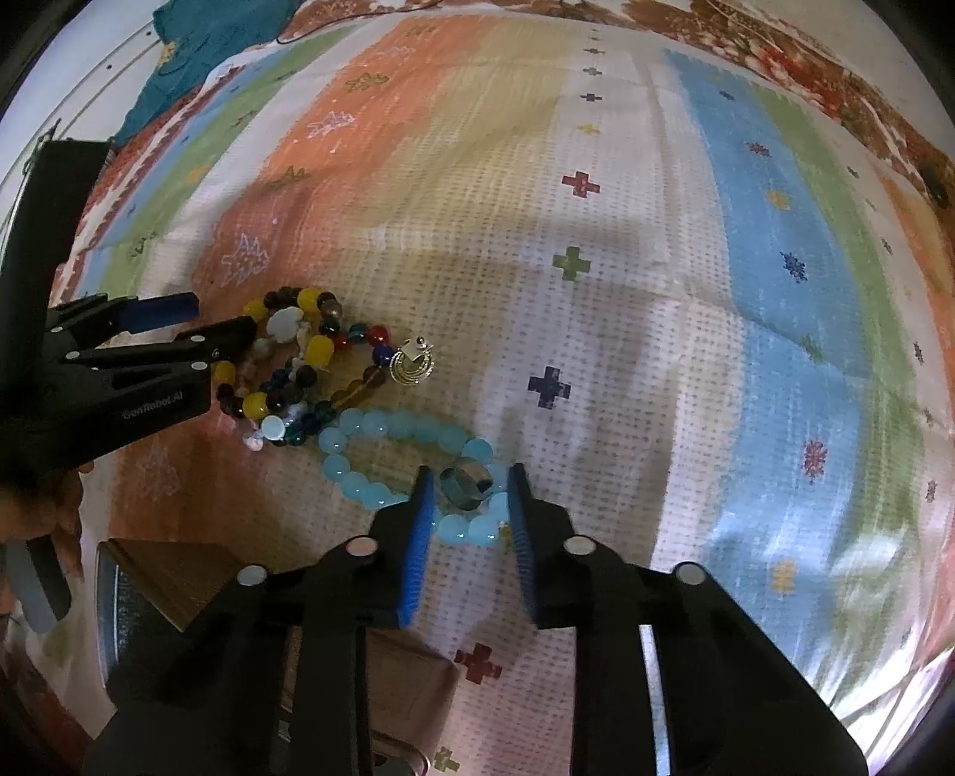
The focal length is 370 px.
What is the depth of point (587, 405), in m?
0.138
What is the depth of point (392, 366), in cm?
15.1
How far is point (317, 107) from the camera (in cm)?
22.2
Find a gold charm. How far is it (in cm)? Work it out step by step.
Position in the image: (412, 362)
Endpoints: (394, 380), (430, 344)
Apparent size = √((430 - 394)² + (380 - 344)²) = 51 px
True size ≈ 2.1 cm
Distance = focal length × true size / apparent size = 370 × 2.1 / 51 = 15.2 cm
